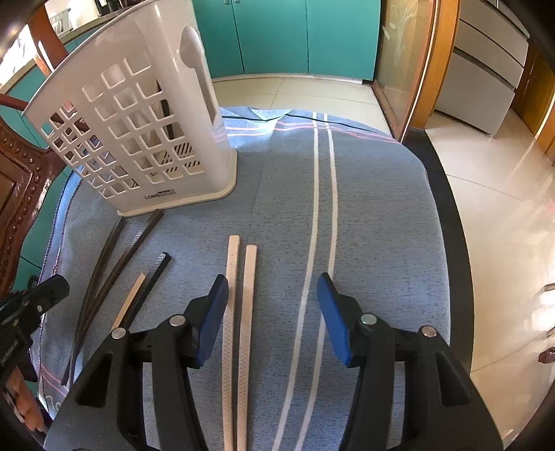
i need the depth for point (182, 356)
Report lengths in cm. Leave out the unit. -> 6.4
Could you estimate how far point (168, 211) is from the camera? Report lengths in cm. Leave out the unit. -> 17.4
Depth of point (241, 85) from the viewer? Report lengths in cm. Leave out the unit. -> 114.1
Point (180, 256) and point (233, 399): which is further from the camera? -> point (180, 256)
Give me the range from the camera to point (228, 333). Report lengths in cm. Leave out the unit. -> 11.7
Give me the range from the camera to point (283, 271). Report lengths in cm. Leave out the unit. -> 13.3
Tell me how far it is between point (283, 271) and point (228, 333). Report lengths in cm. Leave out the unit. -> 5.3
